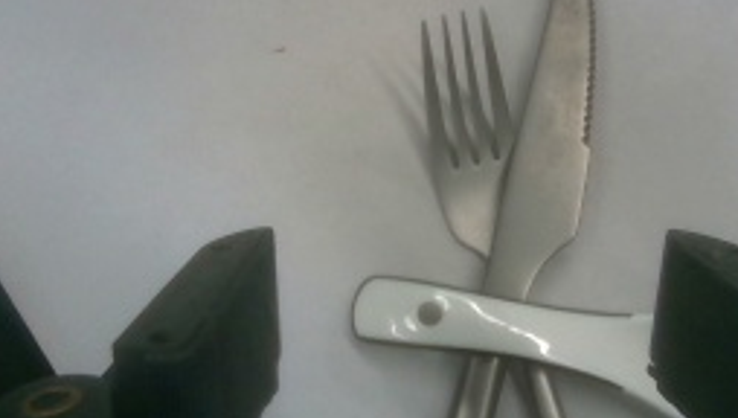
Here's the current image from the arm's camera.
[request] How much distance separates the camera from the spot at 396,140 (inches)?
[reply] Estimated at 7.1 inches.
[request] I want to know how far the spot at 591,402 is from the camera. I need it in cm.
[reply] 15.8 centimeters.
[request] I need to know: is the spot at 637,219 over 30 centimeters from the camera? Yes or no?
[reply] No.
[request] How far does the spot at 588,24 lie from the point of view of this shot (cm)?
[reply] Roughly 17.6 centimeters.
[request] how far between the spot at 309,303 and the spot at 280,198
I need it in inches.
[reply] ~1.2 inches
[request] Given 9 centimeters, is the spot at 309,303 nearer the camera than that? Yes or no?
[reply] No.
